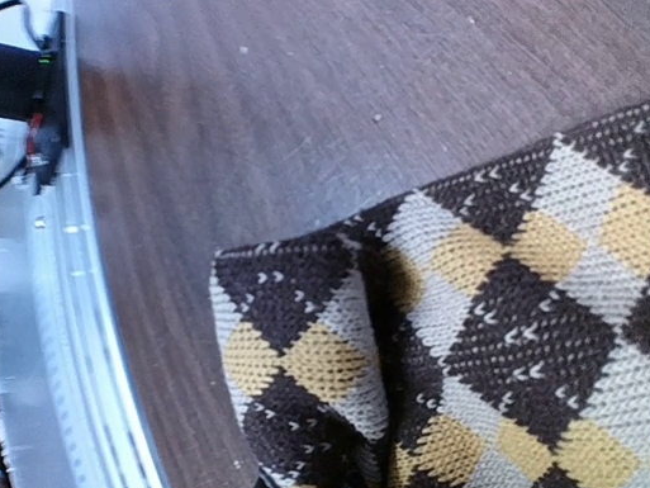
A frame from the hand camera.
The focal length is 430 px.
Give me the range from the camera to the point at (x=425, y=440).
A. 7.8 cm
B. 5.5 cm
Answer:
A.
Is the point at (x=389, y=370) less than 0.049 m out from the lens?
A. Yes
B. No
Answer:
B.
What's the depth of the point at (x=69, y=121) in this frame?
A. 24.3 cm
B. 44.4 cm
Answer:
A.
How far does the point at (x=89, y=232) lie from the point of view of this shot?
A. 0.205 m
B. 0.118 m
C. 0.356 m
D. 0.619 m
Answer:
A.
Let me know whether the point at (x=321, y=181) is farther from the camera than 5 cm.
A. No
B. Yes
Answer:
B.
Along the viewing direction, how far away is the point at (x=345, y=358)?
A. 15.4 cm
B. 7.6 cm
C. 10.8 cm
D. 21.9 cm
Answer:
B.
